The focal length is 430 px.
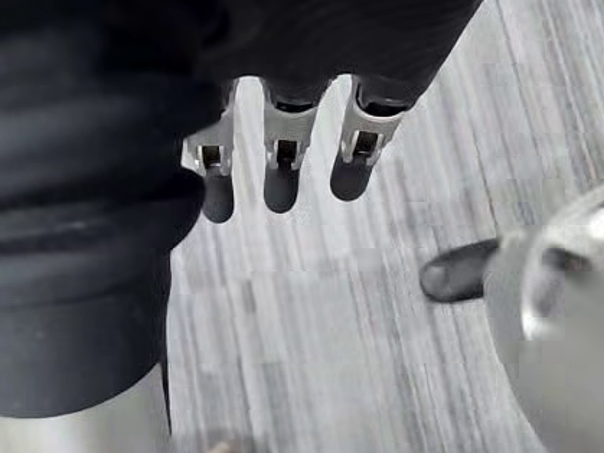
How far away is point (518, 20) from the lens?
635mm

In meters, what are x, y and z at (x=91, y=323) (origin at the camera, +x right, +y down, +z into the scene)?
(-0.026, 0.012, 0.052)

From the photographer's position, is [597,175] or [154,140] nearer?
[154,140]

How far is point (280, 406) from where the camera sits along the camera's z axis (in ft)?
1.983

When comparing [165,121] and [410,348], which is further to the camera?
[410,348]

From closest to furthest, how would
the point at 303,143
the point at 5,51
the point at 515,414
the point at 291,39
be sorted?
the point at 5,51
the point at 291,39
the point at 303,143
the point at 515,414

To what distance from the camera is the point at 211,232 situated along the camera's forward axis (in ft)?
2.227

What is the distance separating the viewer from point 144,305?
0.058m

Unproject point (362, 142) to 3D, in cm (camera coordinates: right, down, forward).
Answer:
(1.9, -2.7, 14.6)

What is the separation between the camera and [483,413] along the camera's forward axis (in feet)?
1.808

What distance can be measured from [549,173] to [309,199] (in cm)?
31.6

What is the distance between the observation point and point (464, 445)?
0.549 metres

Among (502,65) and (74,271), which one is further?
(502,65)

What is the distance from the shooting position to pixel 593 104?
0.594 m

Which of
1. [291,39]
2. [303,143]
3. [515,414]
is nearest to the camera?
[291,39]

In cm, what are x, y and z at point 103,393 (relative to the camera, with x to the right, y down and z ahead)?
(-2.7, 2.3, 5.6)

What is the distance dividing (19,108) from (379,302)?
1.937 ft

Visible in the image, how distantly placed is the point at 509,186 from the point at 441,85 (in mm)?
170

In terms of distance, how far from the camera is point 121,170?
45 mm

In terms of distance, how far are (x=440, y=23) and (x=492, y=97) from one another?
0.616 meters

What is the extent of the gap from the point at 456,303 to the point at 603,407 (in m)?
0.421

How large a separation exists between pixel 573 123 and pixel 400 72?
24.36 inches

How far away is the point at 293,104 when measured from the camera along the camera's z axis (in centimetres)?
12.8
